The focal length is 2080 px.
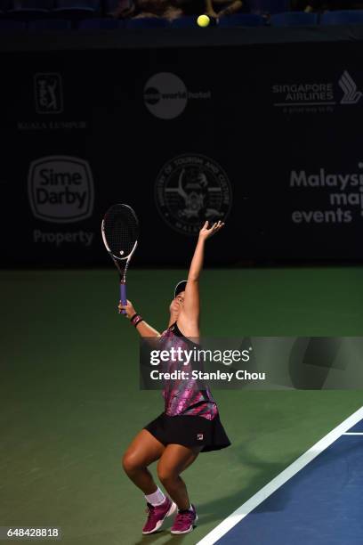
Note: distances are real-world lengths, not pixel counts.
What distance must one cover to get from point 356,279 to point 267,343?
1480cm

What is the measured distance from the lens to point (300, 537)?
1122 cm

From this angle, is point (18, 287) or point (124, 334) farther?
point (18, 287)

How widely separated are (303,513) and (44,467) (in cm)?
248

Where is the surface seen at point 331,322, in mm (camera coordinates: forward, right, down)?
(21687, 1565, 525)

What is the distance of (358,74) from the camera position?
89.6ft

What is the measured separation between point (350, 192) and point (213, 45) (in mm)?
2676

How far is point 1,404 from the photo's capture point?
16797mm

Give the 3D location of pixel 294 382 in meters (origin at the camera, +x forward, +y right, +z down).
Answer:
(15.09, 0.82, 0.80)

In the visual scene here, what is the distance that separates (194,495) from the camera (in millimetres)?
12680

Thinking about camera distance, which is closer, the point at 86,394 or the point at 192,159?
the point at 86,394

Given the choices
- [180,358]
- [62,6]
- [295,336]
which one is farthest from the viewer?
[62,6]

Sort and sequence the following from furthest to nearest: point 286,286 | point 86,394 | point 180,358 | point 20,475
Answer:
1. point 286,286
2. point 86,394
3. point 20,475
4. point 180,358

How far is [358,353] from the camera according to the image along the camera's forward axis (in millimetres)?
15258

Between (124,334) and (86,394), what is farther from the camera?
(124,334)

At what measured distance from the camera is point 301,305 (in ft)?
77.2

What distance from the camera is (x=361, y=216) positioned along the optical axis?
91.0 feet

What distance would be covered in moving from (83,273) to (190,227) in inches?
63.2

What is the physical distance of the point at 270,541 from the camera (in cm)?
1109

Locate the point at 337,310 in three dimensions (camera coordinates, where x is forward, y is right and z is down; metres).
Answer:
(22.81, 1.71, 0.42)

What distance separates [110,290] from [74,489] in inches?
520

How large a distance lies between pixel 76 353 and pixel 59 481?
21.8 feet

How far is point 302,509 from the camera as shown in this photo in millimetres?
12000
